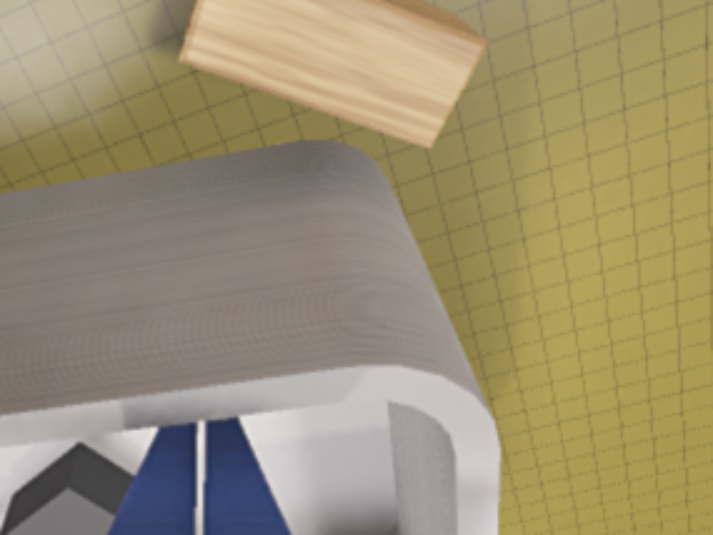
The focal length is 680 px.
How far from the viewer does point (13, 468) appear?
0.220 m

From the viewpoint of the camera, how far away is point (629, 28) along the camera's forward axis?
17.6 cm

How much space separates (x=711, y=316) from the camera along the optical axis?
0.230m

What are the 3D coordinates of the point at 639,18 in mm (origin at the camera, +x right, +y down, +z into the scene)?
(62, -58, 175)

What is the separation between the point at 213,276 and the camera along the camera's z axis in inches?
5.00

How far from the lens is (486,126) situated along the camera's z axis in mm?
183

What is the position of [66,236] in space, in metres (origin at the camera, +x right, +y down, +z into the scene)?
(-0.067, -0.007, 0.146)

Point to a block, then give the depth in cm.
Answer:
[328, 38], 13.6 cm

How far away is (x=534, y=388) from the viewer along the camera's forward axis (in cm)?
23.7

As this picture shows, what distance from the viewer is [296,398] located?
0.347 ft

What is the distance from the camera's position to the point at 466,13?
0.546ft
